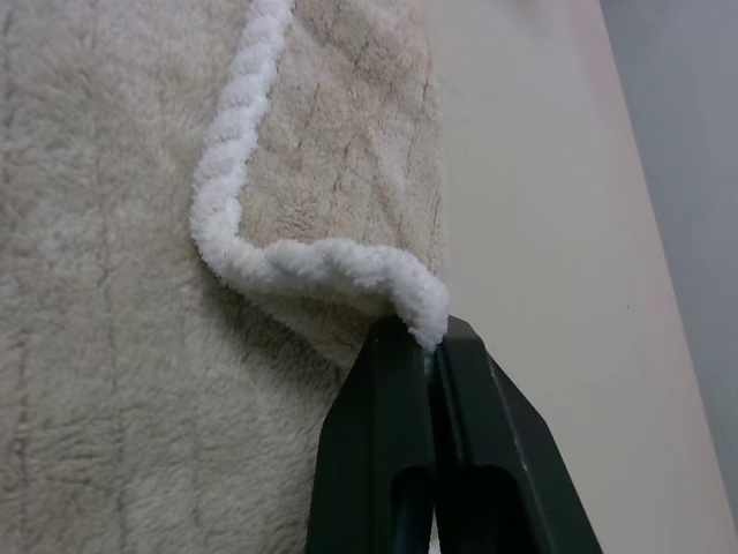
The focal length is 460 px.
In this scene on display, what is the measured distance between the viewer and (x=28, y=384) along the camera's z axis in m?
0.06

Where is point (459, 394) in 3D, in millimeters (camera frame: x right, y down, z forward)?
(14, 17, 65)

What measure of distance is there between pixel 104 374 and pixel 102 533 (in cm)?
2.3

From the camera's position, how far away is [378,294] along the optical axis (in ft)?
0.24

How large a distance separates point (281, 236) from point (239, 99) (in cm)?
3.1

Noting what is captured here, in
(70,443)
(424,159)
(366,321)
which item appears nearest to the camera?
(70,443)

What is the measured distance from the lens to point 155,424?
73 mm

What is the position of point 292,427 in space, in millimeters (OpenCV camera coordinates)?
(-14, 29, 88)

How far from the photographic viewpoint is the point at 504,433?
0.202 ft

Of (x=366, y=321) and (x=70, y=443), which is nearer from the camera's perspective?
(x=70, y=443)

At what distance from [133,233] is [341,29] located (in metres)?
0.08

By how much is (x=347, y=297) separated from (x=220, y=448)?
35 mm

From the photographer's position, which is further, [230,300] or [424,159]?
[424,159]

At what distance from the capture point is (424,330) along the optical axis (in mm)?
72

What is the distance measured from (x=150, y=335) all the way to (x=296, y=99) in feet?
0.20

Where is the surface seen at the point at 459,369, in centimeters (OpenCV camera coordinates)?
(1.4, 1.4, 6.8)

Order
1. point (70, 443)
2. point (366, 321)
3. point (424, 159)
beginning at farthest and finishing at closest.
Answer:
1. point (424, 159)
2. point (366, 321)
3. point (70, 443)

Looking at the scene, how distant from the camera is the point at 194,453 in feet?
0.25

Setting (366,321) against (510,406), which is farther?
(366,321)

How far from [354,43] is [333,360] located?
0.08 metres

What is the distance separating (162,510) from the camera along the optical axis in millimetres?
71

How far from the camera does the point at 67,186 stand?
0.237 ft

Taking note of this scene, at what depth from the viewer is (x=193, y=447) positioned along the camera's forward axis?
76 millimetres
